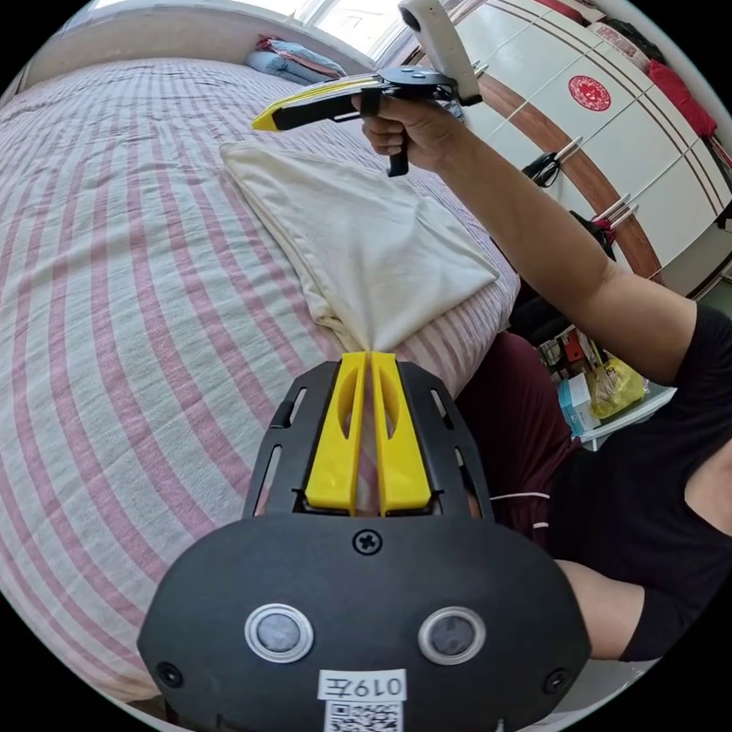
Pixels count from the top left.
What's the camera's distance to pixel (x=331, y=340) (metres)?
0.26 metres, roughly.
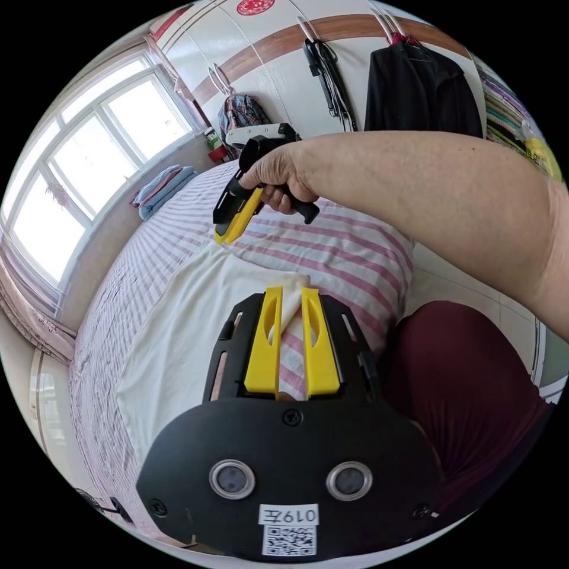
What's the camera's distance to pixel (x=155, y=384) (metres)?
0.32 metres, roughly.
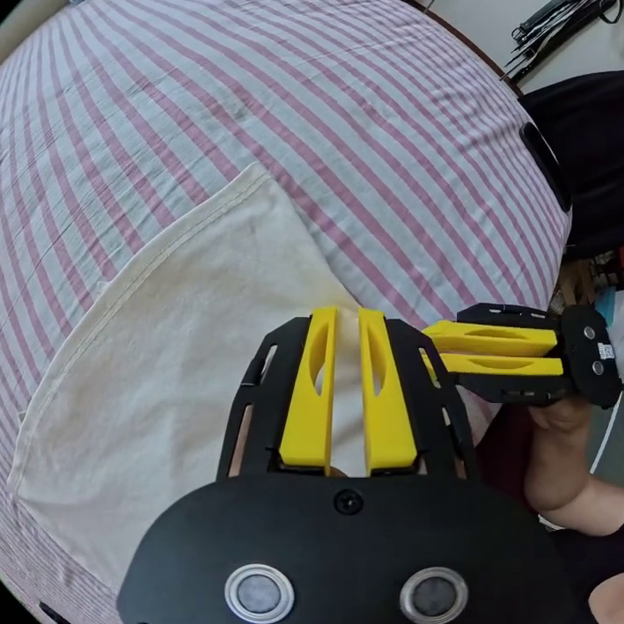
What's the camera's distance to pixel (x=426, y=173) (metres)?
0.32 metres, roughly.
